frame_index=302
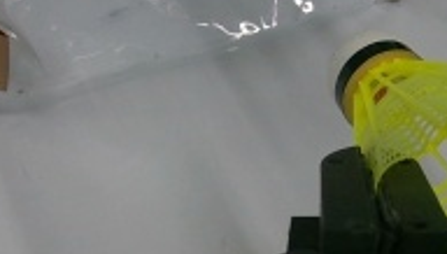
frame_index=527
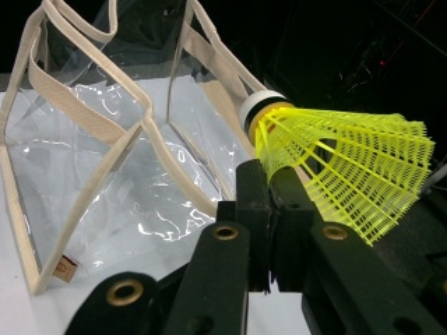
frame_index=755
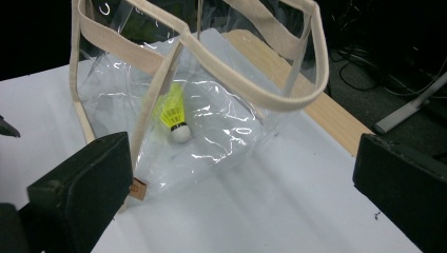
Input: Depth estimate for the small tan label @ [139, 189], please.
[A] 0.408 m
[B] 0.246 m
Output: [B]
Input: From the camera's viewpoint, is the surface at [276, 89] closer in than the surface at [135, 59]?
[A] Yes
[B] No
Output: [B]
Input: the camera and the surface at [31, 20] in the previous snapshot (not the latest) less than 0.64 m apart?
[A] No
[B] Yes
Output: [B]
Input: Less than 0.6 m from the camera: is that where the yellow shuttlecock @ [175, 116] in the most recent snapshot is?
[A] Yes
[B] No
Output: [A]
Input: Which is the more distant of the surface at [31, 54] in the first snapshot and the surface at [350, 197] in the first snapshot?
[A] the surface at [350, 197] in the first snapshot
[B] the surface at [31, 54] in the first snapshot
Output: [B]
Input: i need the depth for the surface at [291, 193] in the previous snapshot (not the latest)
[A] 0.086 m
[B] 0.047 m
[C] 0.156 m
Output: [A]
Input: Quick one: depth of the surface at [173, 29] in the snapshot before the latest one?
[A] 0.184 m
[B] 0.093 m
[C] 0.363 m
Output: [C]
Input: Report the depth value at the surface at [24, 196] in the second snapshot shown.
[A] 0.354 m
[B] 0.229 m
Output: [A]
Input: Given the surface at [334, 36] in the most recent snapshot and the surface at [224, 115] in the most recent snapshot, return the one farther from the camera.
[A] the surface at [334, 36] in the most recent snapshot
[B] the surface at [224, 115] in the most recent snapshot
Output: [A]
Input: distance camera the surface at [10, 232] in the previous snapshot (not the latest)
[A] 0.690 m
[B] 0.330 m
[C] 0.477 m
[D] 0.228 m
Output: [B]
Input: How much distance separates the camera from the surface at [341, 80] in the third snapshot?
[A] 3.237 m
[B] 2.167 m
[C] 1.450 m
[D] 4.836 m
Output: [C]
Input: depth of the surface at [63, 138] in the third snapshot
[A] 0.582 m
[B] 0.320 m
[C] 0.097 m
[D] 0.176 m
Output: [B]
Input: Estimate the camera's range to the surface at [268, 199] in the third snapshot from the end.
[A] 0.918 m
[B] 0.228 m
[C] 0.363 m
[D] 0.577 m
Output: [B]
